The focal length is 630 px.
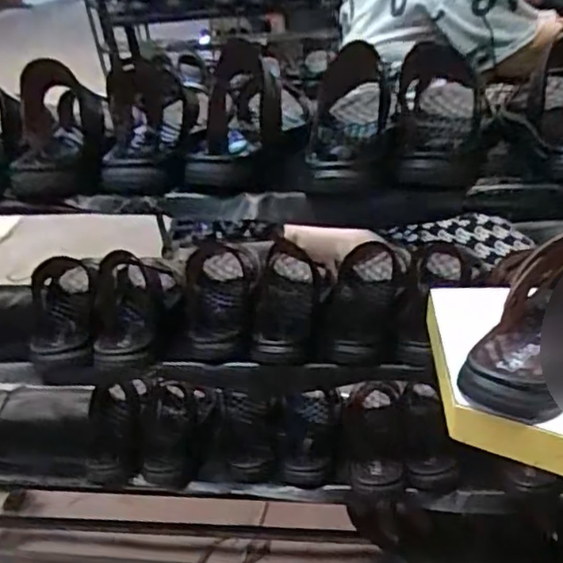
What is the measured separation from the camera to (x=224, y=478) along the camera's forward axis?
3.146 feet

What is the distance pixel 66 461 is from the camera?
3.368ft

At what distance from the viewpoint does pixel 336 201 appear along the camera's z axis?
0.686 meters

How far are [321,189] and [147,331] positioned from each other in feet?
1.253

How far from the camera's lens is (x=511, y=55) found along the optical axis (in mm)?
1337

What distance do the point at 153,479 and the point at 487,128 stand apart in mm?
674

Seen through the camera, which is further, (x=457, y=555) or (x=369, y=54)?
(x=457, y=555)

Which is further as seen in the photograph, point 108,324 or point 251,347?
point 108,324

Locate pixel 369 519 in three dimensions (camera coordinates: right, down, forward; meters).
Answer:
(0.151, 0.413, 1.016)

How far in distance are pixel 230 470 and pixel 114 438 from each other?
23.3 centimetres

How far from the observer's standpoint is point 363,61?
77.5 centimetres

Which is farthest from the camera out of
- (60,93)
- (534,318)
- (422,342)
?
(60,93)

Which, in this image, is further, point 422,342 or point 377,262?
point 377,262

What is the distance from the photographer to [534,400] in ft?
1.465

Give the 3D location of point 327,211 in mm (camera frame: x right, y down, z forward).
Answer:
(51, -65, 698)

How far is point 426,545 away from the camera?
99.2cm

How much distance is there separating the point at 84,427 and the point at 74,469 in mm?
109

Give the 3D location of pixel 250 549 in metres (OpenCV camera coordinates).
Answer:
(-0.065, 0.564, 1.235)

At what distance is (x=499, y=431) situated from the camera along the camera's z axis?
468 mm

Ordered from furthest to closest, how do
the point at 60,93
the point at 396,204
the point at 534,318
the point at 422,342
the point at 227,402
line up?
the point at 227,402 → the point at 60,93 → the point at 422,342 → the point at 396,204 → the point at 534,318

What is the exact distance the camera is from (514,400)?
0.454 metres

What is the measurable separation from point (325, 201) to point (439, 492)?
0.464m

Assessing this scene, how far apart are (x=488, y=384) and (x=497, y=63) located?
3.321ft
